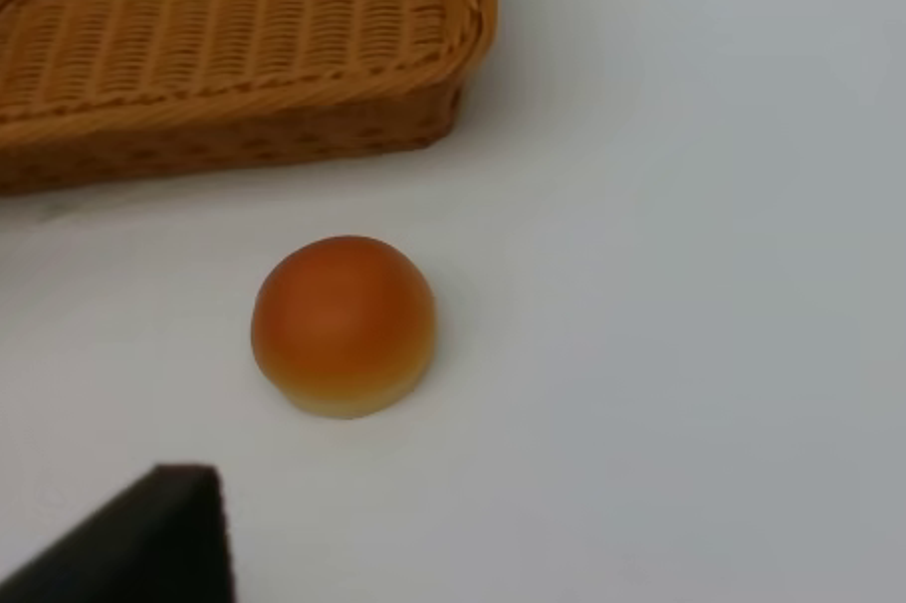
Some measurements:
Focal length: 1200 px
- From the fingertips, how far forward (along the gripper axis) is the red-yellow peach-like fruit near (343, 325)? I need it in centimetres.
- 27.6 cm
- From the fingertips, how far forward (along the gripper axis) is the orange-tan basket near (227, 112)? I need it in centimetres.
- 35.7 cm
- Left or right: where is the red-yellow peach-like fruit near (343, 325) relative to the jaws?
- left
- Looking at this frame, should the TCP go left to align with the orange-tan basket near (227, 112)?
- yes
